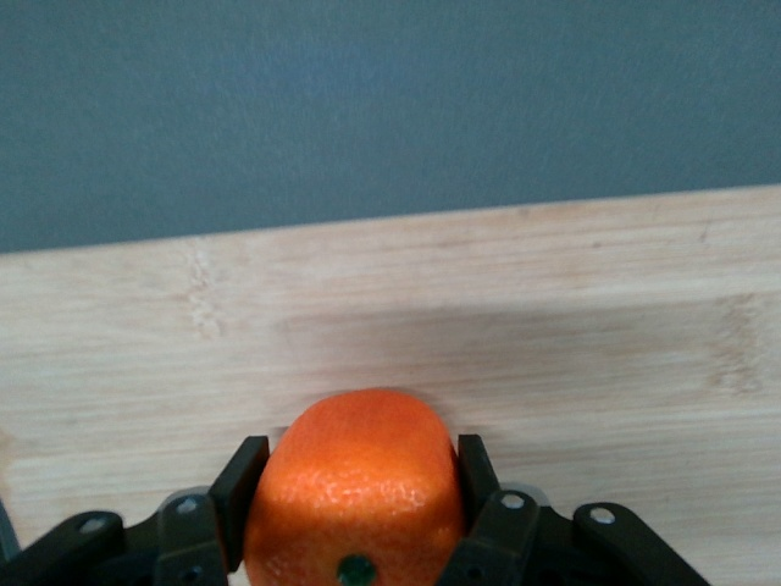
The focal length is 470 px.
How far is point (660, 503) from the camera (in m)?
0.173
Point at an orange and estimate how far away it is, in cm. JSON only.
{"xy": [356, 506], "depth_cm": 11.5}
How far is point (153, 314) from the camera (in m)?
0.163
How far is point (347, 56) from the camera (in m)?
0.161
